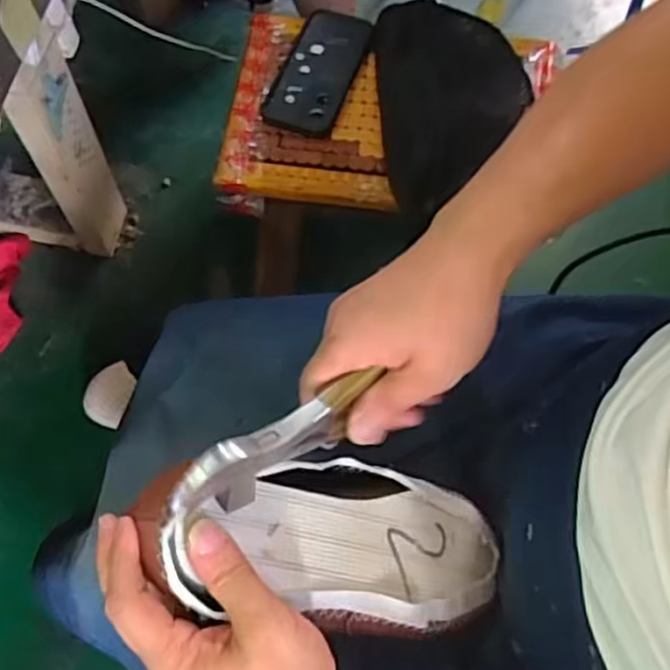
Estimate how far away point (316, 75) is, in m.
0.752
